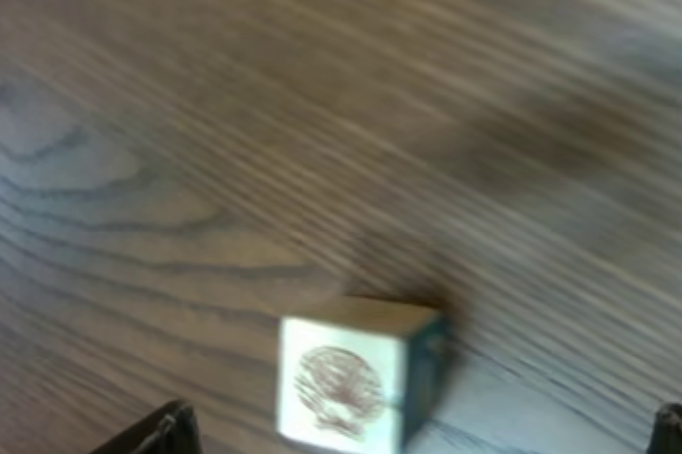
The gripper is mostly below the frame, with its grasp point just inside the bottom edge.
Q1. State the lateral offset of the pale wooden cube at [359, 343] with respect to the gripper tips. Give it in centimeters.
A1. left: 1.4 cm

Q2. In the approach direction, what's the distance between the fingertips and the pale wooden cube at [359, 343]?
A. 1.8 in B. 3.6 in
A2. A. 1.8 in

